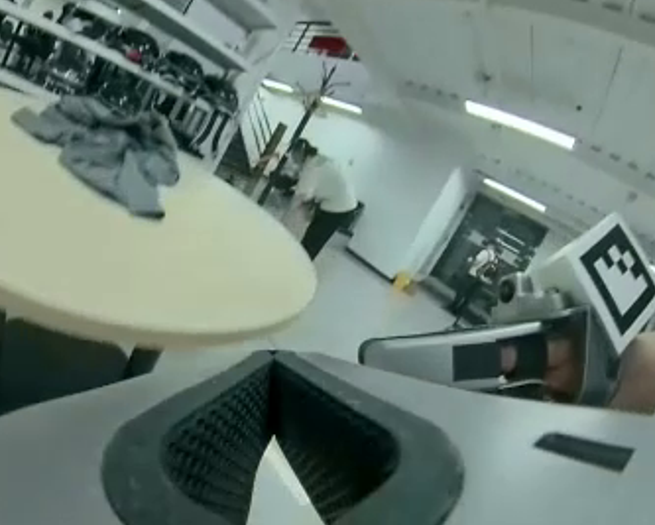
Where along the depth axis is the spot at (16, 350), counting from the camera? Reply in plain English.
The spot at (16, 350) sits 64 cm from the camera.
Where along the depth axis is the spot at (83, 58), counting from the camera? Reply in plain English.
The spot at (83, 58) sits 120 cm from the camera.
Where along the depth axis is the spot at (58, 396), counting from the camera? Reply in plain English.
The spot at (58, 396) sits 66 cm from the camera.
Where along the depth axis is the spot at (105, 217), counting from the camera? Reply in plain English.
The spot at (105, 217) sits 32 cm from the camera.
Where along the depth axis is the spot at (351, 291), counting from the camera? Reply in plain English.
The spot at (351, 291) sits 356 cm from the camera.
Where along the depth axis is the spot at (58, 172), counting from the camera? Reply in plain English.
The spot at (58, 172) sits 32 cm from the camera.
